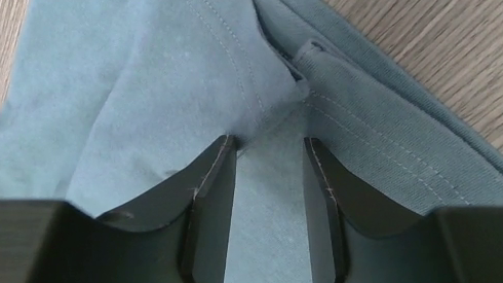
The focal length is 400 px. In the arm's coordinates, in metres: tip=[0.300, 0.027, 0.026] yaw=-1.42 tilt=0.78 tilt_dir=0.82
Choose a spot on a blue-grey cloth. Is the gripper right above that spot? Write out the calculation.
Blue-grey cloth: pixel (166, 38)
Where the gripper would land: (275, 143)
Gap right in the image ~ -0.048 m
Gap up in the image ~ 0.037 m
Image right, in the arm's axes = (cos(yaw), sin(yaw)) = (cos(-1.42), sin(-1.42)) = (0.150, -0.989)
Image up, in the arm's axes = (-sin(yaw), cos(yaw)) = (0.989, 0.150)
Move = gap right * image right + gap up * image up = -0.048 * (0.150, -0.989) + 0.037 * (0.989, 0.150) = (0.029, 0.053) m
Target = tip + move = (0.300, 0.027) + (0.029, 0.053) = (0.329, 0.080) m
Distance to move = sqrt(0.029**2 + 0.053**2) = 0.060 m
Lined up (within 0.02 m)? 0.060 >= 0.02, so no
